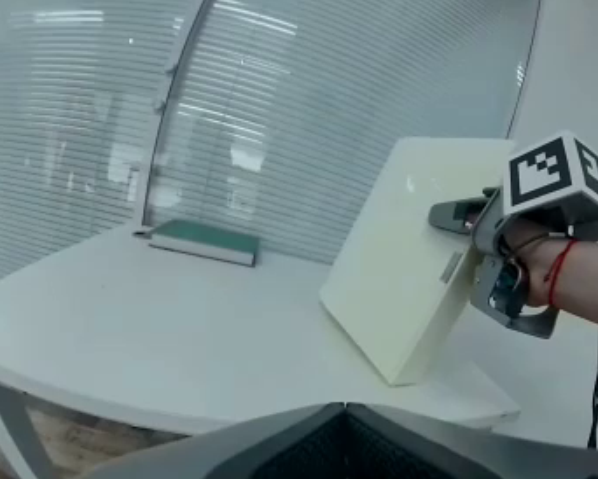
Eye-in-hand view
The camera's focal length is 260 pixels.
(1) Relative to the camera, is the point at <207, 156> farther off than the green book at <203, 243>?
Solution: yes
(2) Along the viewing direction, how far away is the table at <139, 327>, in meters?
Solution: 0.309 meters
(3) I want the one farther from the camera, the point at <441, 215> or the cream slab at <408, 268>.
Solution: the cream slab at <408, 268>
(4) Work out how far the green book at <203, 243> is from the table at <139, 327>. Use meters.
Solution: 0.313 meters
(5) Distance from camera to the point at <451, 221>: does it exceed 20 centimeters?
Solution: yes
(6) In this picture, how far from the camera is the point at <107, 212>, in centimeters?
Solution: 73.9 centimeters
